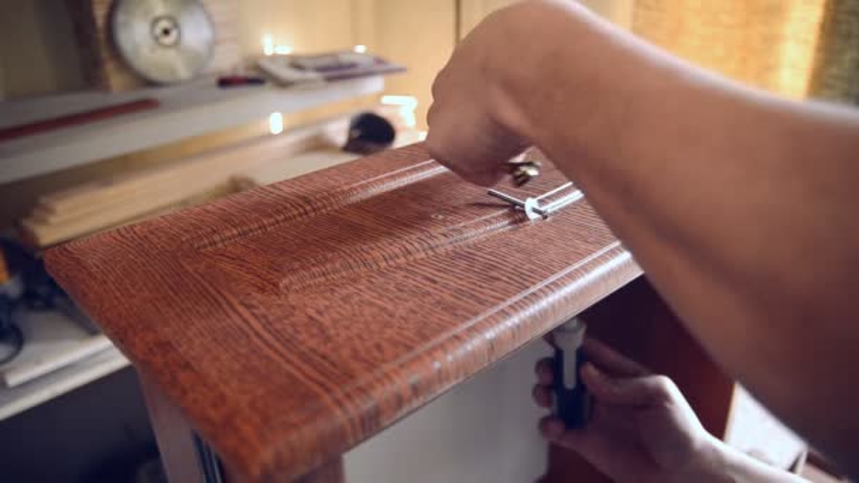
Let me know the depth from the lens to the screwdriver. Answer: 89.1 centimetres
